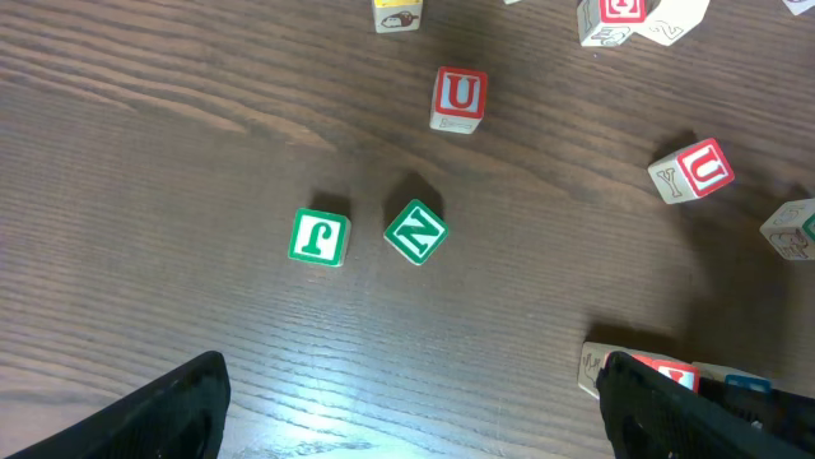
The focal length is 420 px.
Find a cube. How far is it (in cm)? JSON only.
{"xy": [321, 233], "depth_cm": 24.1}
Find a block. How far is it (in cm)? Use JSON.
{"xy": [460, 88], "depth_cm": 25.2}
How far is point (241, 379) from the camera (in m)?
0.26
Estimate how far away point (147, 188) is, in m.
0.27
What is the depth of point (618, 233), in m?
0.28
